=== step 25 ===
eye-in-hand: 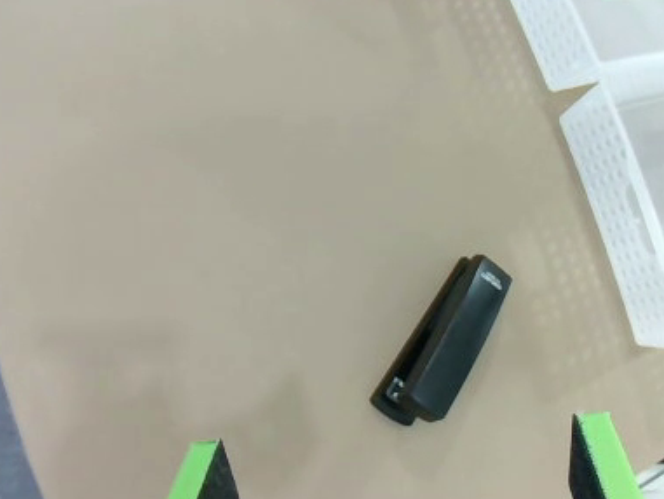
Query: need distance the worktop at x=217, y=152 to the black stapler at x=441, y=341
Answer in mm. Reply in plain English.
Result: Roughly 187mm in a straight line.
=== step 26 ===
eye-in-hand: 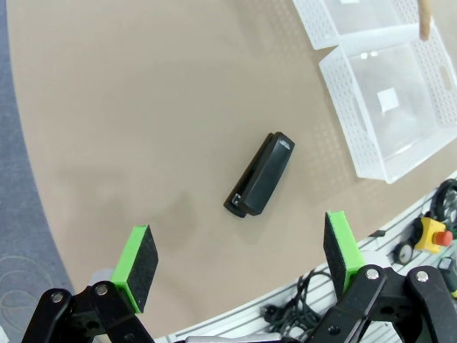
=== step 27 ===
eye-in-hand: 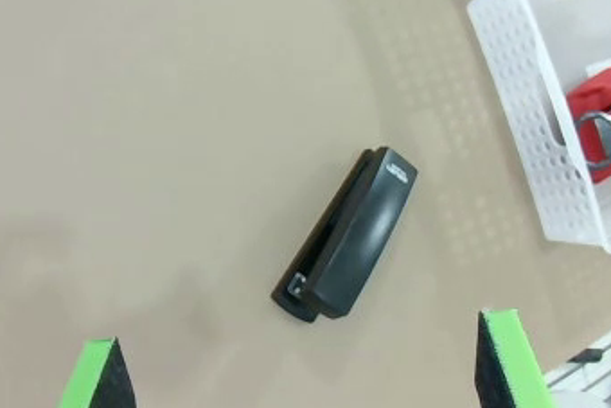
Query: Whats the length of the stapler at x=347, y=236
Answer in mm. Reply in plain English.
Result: It's about 120mm long.
